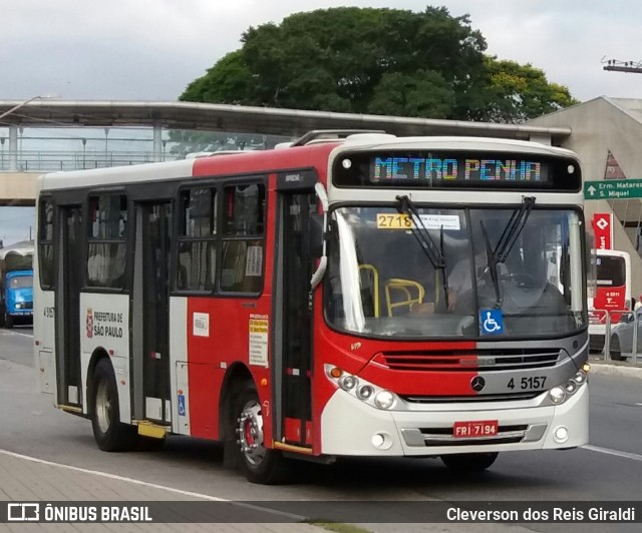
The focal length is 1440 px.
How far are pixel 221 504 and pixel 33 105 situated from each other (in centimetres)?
5944

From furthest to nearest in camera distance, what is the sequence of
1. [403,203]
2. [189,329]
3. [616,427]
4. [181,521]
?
1. [616,427]
2. [189,329]
3. [403,203]
4. [181,521]

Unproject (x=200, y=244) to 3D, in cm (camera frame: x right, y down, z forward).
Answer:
(-111, -20, 1328)

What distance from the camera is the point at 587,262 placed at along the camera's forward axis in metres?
12.1

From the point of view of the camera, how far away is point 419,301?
11211 millimetres

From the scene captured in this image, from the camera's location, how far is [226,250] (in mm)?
12852

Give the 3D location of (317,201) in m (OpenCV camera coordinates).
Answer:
(-0.03, -0.52, 11.52)

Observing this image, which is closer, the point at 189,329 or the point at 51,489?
the point at 51,489

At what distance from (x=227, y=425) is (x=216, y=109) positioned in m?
54.8

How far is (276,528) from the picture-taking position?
9156 mm

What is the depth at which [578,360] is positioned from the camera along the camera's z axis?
462 inches

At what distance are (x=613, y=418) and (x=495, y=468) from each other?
215 inches

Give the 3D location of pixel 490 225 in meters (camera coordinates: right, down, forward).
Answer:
(1.36, -0.33, 11.59)

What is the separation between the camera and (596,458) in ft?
45.9

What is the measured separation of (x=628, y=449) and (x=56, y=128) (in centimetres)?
5850

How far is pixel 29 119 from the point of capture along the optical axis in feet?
230

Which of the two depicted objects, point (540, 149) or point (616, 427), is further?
point (616, 427)

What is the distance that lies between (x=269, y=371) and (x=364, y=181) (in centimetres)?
181

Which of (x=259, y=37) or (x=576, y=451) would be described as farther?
(x=259, y=37)

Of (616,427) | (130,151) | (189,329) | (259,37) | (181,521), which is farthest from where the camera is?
(259,37)

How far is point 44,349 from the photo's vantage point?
16.8 m

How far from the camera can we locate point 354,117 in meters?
66.7

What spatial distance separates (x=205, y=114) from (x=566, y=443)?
57.3m
